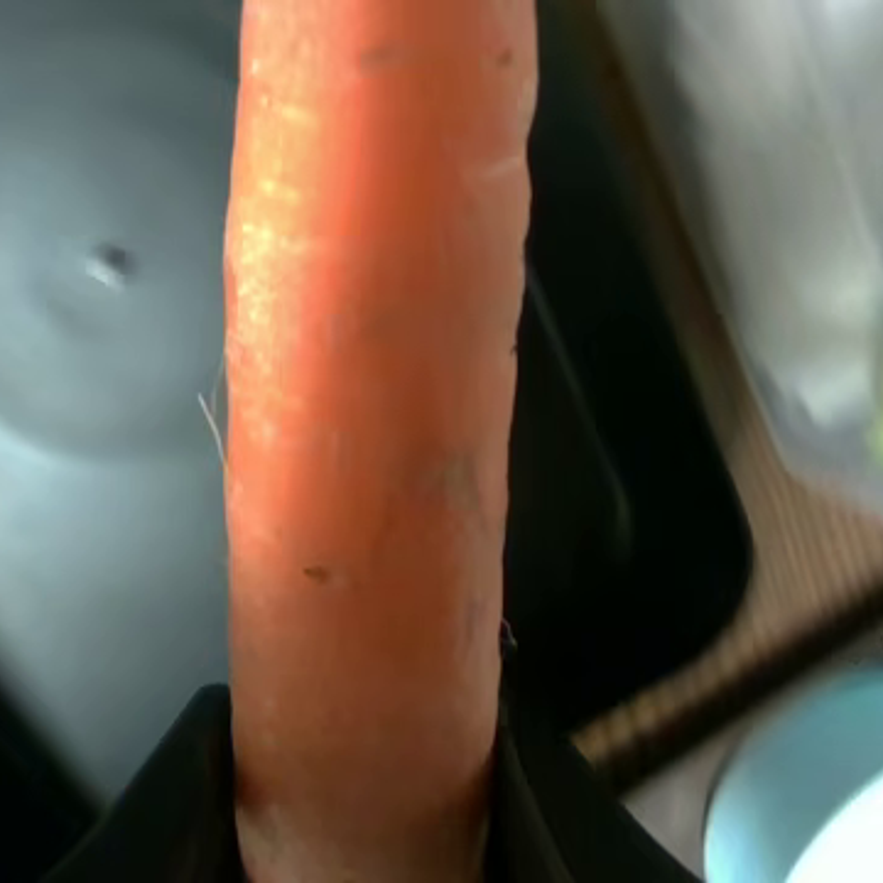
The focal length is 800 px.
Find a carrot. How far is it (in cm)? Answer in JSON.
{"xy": [378, 192], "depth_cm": 6.4}
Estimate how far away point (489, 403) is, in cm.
7.1
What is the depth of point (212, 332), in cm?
17.8
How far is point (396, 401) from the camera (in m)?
0.07
